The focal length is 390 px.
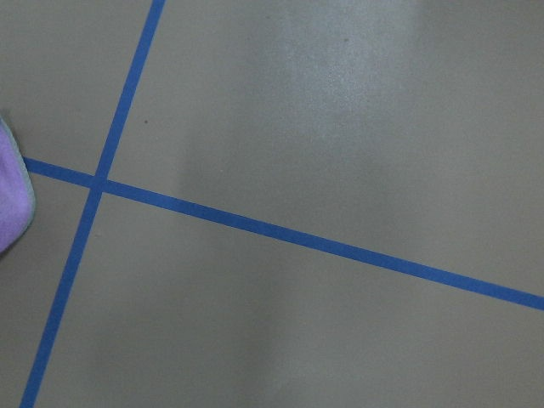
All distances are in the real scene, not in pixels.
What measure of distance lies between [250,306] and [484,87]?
0.254m

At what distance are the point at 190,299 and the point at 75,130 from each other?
0.160m

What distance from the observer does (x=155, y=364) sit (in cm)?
29.1

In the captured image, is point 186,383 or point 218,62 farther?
point 218,62

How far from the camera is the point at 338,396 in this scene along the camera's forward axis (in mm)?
291

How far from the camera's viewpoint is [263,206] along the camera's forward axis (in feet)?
0.996

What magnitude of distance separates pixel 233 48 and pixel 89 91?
11.9 cm

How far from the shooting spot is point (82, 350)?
0.956ft

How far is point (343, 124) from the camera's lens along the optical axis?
311 mm

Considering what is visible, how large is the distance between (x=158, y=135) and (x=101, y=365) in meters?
0.178

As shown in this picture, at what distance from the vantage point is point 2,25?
1.030ft

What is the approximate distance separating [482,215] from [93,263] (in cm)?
30.1

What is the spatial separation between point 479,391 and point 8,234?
0.369 meters

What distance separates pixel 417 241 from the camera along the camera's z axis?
30.3cm

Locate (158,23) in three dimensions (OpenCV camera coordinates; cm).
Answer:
(-9.2, -14.5, 31.6)

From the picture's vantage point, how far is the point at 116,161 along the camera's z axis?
305 mm

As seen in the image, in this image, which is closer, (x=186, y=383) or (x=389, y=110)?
(x=186, y=383)

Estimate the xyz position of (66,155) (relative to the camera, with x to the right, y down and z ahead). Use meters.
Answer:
(-0.160, -0.037, 0.305)

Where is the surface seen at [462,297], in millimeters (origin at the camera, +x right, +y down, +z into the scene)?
(145, 73, 299)

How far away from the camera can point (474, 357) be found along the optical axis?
0.295m
